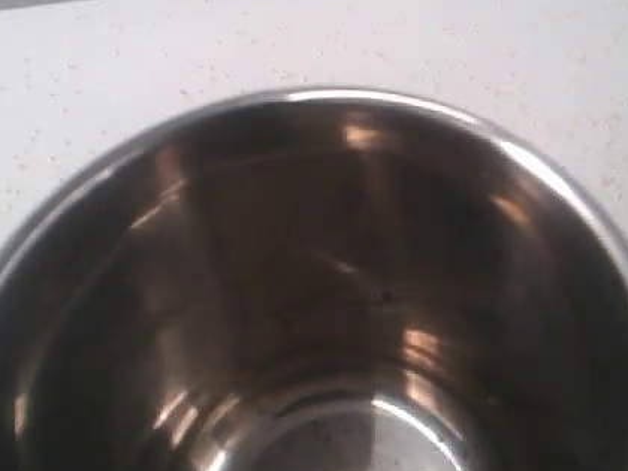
The spot at pixel 380,9 appears at a camera distance of 37 centimetres.
The depth of the spot at pixel 558,165 is 29 centimetres.
In this image, the depth of the spot at pixel 545,29 is roughly 36 centimetres.
Comparing the spot at pixel 156,17 with the spot at pixel 594,96, the nearer to the camera is the spot at pixel 594,96.
